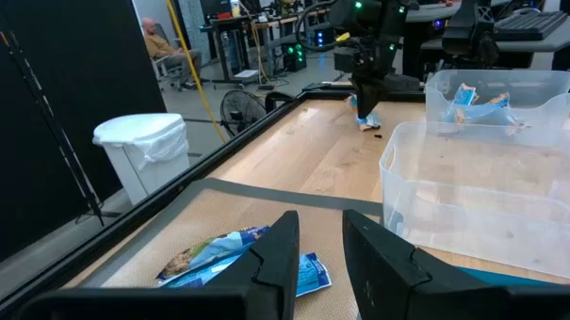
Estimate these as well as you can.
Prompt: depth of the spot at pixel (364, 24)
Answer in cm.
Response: Close to 48.9 cm.

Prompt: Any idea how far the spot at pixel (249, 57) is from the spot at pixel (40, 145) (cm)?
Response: roughly 327.7 cm

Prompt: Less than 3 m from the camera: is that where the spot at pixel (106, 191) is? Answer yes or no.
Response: yes

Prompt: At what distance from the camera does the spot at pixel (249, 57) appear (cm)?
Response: 453.3 cm, roughly.

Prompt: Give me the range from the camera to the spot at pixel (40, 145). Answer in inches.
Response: It's 67.0 in away.

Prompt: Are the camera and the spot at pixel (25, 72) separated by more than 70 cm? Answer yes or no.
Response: yes

